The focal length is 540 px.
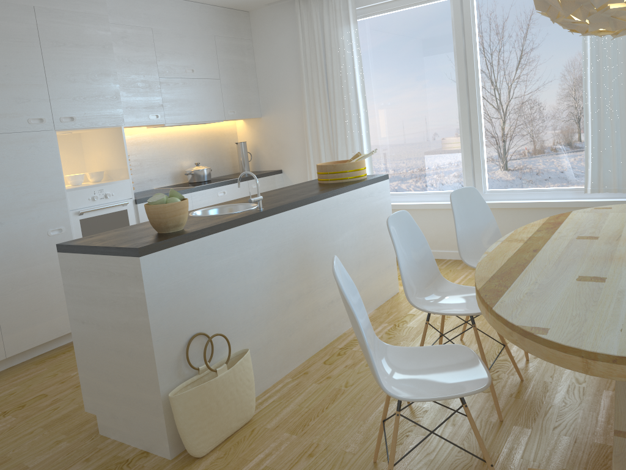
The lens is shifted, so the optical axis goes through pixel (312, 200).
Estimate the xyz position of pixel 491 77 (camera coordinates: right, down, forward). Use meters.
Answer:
(1.56, -1.08, 4.74)

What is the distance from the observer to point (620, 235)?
2.47 meters

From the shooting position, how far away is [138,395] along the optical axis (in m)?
2.41

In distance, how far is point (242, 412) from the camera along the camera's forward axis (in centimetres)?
254

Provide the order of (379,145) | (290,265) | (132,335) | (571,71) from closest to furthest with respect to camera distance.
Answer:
(132,335)
(290,265)
(571,71)
(379,145)

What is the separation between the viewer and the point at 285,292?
3076 mm

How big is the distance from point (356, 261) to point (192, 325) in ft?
5.05

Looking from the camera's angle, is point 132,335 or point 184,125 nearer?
point 132,335

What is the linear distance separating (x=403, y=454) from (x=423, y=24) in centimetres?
390

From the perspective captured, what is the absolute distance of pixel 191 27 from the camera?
5.22m

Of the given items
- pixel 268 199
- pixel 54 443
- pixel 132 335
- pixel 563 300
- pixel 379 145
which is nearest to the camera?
pixel 563 300

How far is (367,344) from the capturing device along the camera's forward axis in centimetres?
172

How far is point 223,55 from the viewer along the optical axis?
18.3 feet

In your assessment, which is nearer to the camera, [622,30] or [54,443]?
[622,30]

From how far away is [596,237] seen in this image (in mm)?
2470

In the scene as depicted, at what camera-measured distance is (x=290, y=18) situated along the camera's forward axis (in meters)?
5.66

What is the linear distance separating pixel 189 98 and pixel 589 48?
11.4 feet

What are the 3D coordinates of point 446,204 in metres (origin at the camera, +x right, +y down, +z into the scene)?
(1.24, 0.04, 5.02)

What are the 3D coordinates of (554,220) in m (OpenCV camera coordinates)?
(1.30, 0.11, 2.93)

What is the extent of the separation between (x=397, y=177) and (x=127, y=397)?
3.57 metres

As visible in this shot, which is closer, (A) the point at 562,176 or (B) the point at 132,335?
(B) the point at 132,335

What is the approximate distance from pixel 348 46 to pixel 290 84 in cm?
82

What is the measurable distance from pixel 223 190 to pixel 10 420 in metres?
2.79
